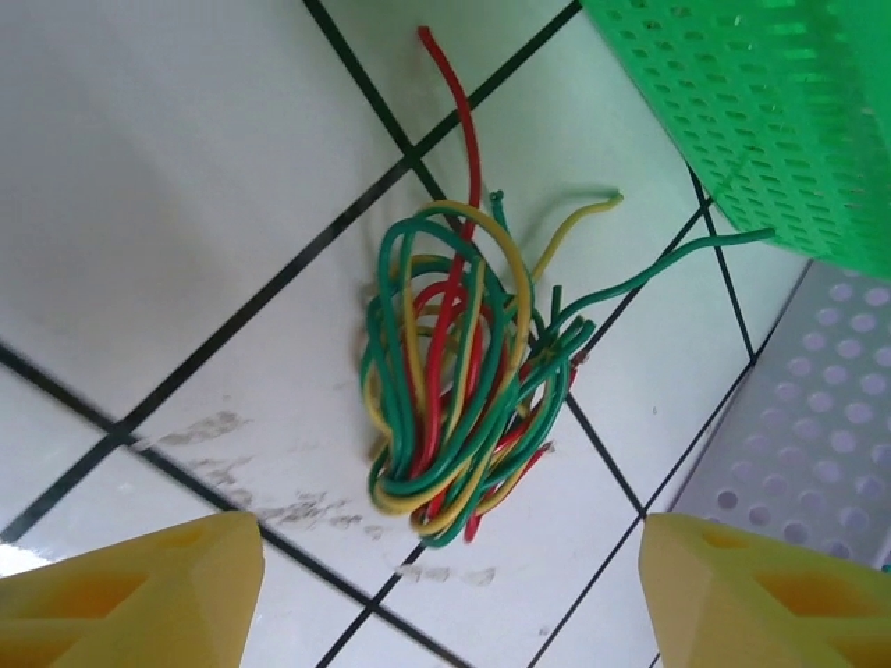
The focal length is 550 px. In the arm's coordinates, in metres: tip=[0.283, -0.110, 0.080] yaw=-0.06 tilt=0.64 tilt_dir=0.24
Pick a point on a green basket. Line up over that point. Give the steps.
Green basket: at (769, 91)
Where the gripper would land: (299, 405)
Error right in the picture: about 0.104 m
Error up in the picture: about 0.079 m
Picture right, in the arm's axes = (cos(yaw), sin(yaw)) = (cos(-0.06), sin(-0.06)) = (0.998, -0.060)
Picture up, in the arm's axes = (-sin(yaw), cos(yaw)) = (0.060, 0.998)
Move = error right * picture right + error up * picture up = 0.104 * (0.998, -0.060) + 0.079 * (0.060, 0.998) = (0.109, 0.073) m
Target = tip + move = (0.283, -0.110) + (0.109, 0.073) = (0.392, -0.037) m
Length of the move = sqrt(0.109^2 + 0.073^2) = 0.131 m
Lined up to begin with (within 0.02 m)? 0.131 >= 0.02, so no
